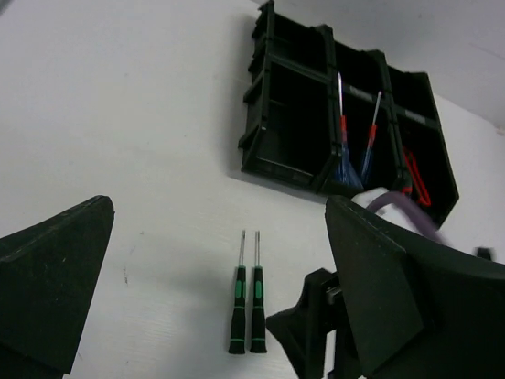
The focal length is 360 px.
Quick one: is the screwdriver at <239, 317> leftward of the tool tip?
No
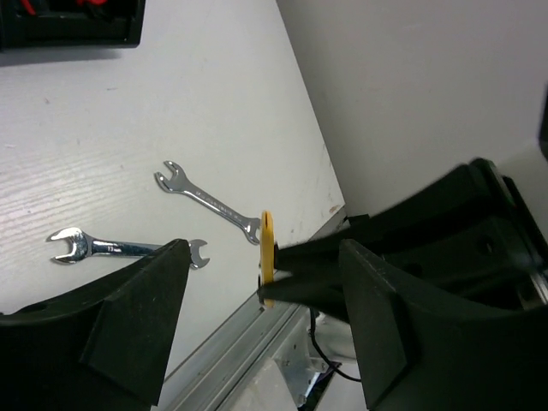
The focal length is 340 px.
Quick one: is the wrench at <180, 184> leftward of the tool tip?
Yes
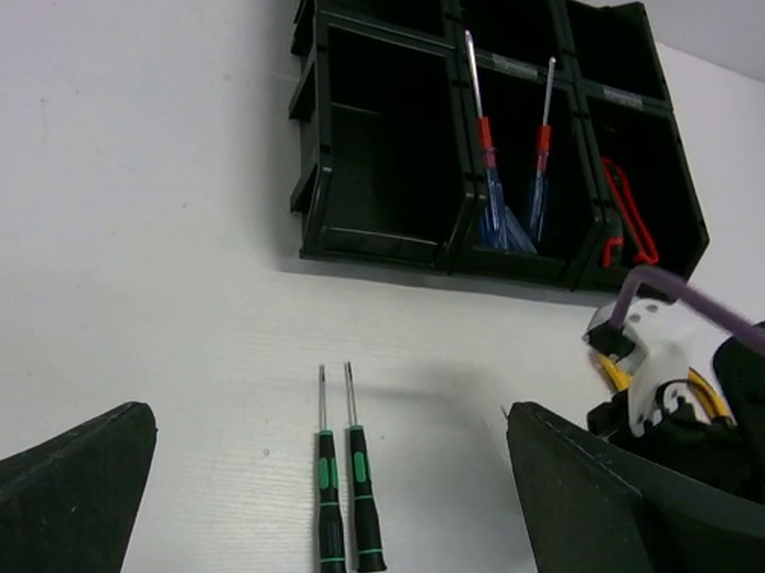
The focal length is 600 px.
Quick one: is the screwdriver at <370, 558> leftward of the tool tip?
No
